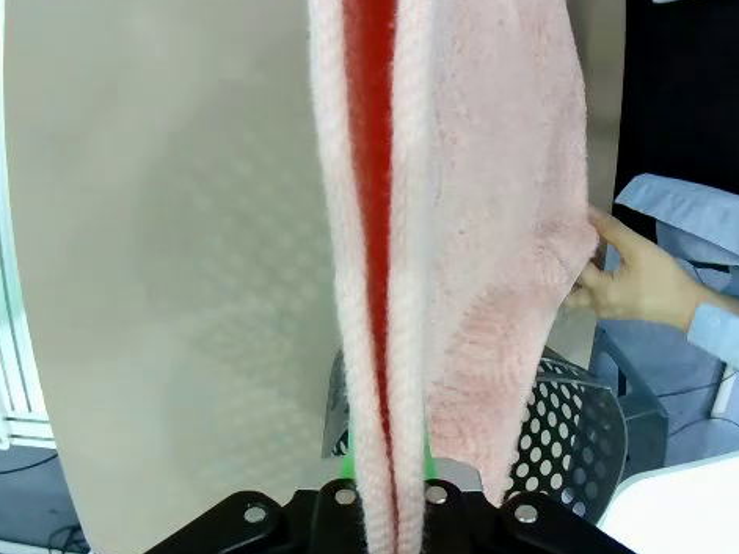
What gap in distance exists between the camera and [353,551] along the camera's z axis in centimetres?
8.4

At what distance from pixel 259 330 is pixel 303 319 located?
0.044 metres

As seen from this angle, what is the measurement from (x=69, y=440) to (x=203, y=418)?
163 millimetres

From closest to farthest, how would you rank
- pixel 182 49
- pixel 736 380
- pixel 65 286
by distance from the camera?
1. pixel 182 49
2. pixel 65 286
3. pixel 736 380

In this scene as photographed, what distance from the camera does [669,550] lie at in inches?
29.36

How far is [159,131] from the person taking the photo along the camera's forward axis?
18.37 inches

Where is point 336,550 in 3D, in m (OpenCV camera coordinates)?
(-0.005, 0.044, 0.084)

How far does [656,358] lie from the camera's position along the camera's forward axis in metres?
1.623

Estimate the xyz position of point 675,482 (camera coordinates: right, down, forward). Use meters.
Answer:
(0.434, 0.293, 0.688)

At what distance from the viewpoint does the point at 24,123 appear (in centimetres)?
44.6

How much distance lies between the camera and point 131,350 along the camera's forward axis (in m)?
0.526

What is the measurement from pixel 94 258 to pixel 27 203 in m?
0.087

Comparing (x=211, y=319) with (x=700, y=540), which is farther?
(x=700, y=540)

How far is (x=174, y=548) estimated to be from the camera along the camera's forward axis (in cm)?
8.3

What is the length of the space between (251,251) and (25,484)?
1709 millimetres

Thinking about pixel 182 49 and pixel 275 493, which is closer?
pixel 182 49

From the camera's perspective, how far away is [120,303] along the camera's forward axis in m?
0.510

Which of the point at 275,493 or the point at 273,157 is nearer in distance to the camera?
the point at 273,157

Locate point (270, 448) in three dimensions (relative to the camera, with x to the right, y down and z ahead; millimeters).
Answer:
(-105, 181, 576)

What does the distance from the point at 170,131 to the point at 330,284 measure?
20.4 cm

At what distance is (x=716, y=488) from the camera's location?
71.1cm

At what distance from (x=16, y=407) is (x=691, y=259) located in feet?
2.819

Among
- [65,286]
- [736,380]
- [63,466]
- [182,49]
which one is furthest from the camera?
[736,380]
